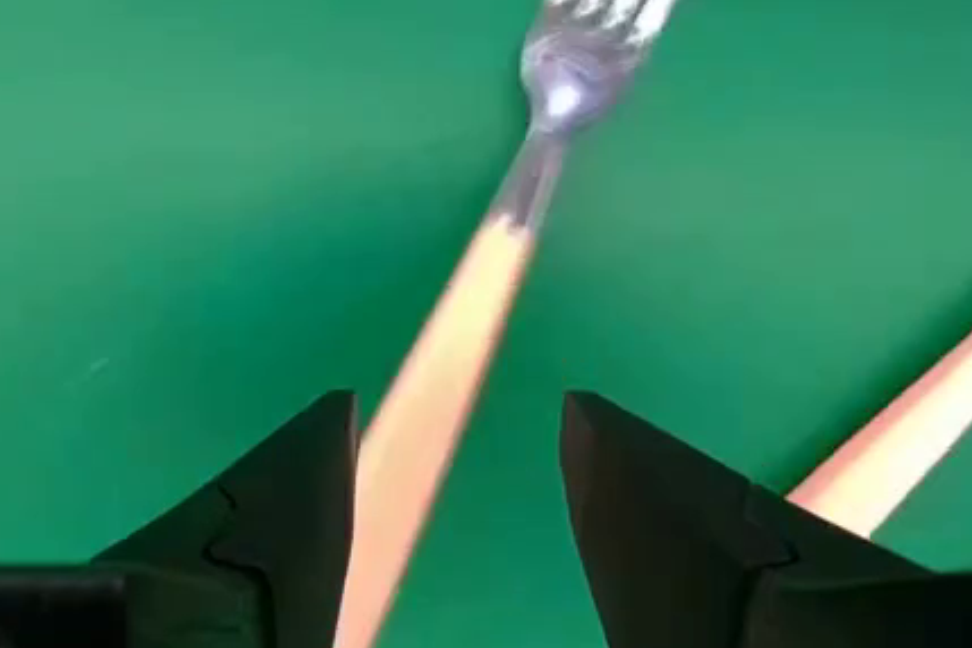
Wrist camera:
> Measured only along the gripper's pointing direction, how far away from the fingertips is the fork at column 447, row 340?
about 7 centimetres
